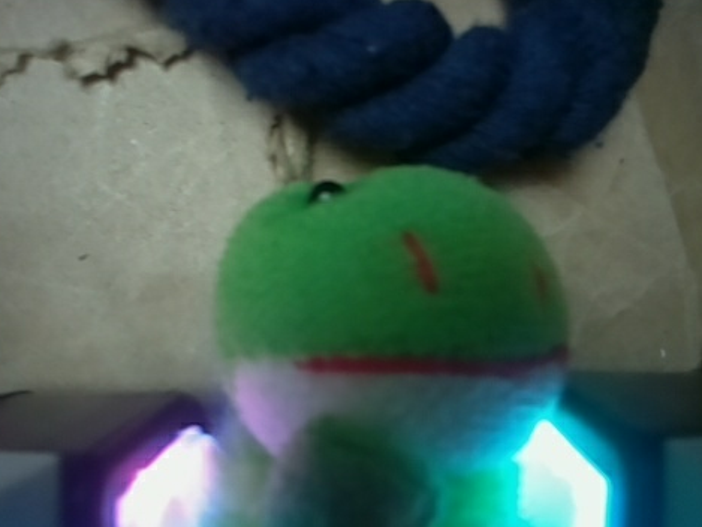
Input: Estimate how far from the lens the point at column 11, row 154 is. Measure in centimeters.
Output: 6.3 centimeters
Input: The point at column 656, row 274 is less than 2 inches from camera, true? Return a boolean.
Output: false
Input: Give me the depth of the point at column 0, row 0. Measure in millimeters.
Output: 62 millimeters
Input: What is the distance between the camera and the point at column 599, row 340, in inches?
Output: 2.8 inches
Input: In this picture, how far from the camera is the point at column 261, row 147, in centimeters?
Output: 6.6 centimeters
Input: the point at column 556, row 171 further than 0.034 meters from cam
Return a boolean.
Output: true
